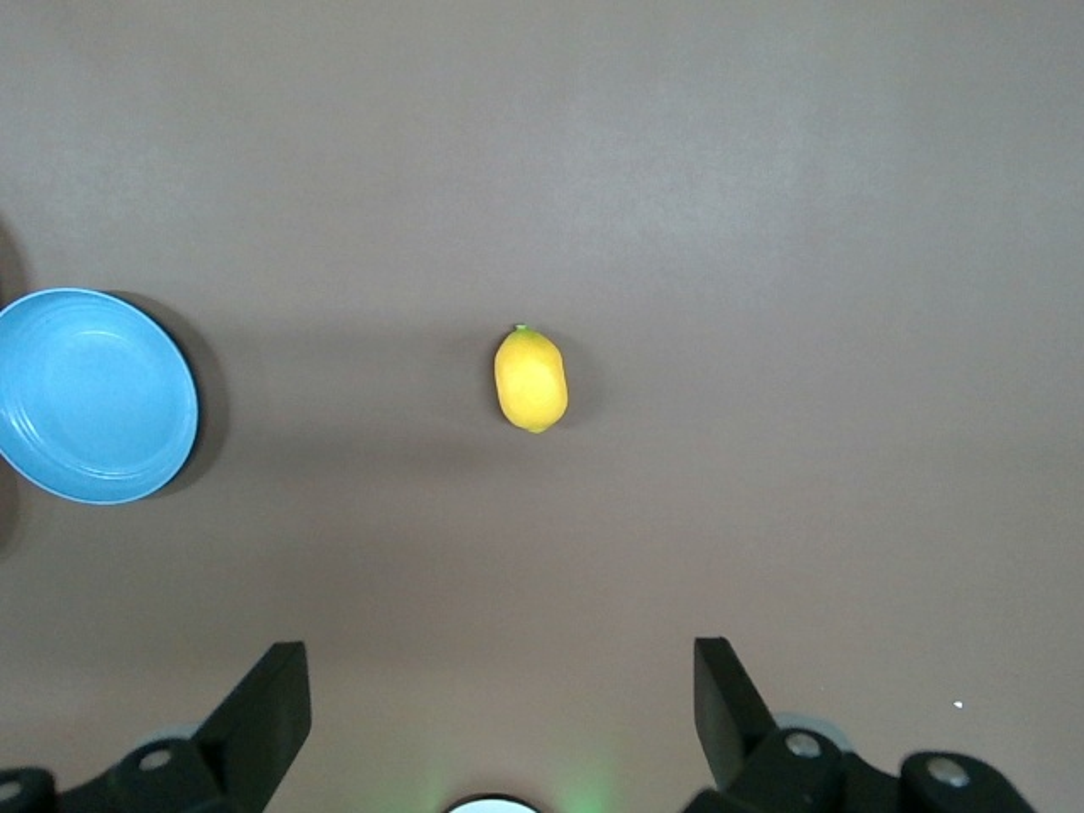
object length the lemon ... 92 mm
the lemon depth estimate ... 542 mm
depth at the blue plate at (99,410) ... 599 mm
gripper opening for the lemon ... 55 mm
